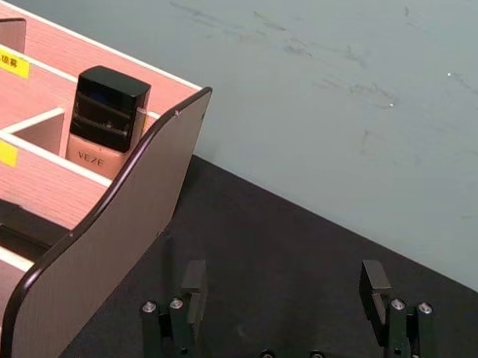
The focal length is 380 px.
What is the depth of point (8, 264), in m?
0.166
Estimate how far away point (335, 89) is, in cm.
42.1
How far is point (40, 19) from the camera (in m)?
0.309
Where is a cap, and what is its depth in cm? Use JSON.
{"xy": [109, 97], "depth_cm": 22.4}
